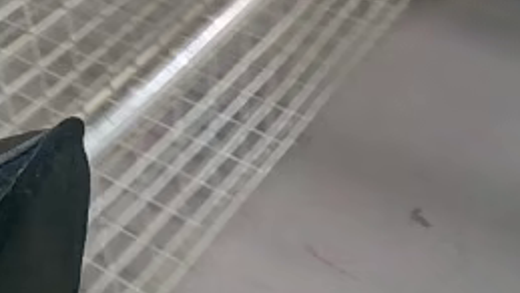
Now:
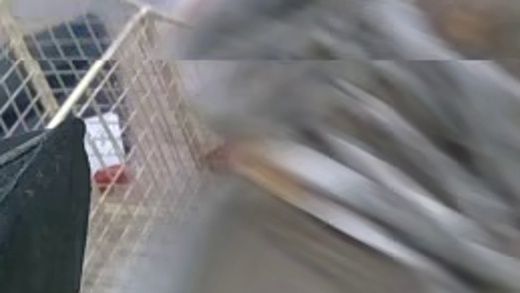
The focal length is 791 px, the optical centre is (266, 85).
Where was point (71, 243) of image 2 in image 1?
on the gripper
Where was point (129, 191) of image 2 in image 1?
out of view
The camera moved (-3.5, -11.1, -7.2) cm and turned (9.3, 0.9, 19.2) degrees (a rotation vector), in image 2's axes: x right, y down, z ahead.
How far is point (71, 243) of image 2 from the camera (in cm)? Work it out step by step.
In image 1: it moves with the camera, so can't triangulate
Estimated depth ≈ 9.4 cm
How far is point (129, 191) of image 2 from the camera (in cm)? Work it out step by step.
In image 1: out of view, so can't triangulate
Estimated depth ≈ 46.9 cm
